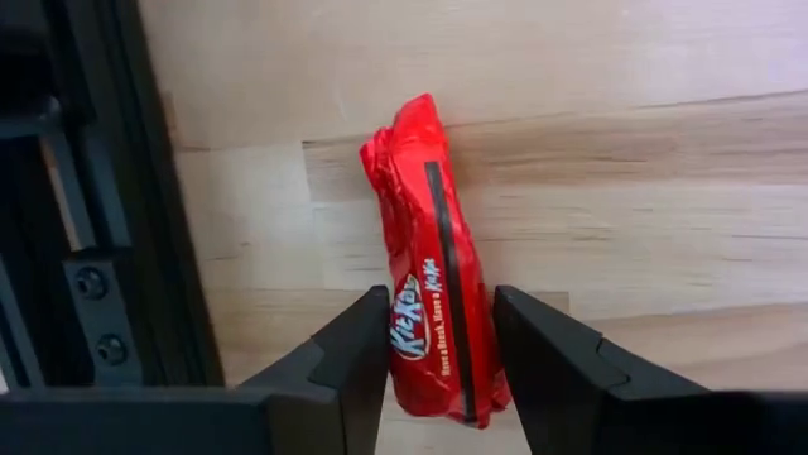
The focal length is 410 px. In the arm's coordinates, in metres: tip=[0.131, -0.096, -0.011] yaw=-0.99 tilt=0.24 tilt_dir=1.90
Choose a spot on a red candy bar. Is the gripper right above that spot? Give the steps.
Red candy bar: at (432, 271)
Going straight down, the gripper lands at: (445, 302)
Error right in the picture ≈ -0.001 m
Error up in the picture ≈ 0.016 m
Picture right, in the arm's axes = (cos(yaw), sin(yaw)) = (cos(-0.99), sin(-0.99)) = (0.549, -0.836)
Picture up, in the arm's axes = (-sin(yaw), cos(yaw)) = (0.836, 0.549)
Move = error right * picture right + error up * picture up = -0.001 * (0.549, -0.836) + 0.016 * (0.836, 0.549) = (0.013, 0.010) m
Goal = tip + move = (0.131, -0.096) + (0.013, 0.010) = (0.144, -0.086) m
Distance to move = sqrt(0.013^2 + 0.010^2) = 0.016 m
Lined up (within 0.02 m)? 0.016 < 0.02, so yes
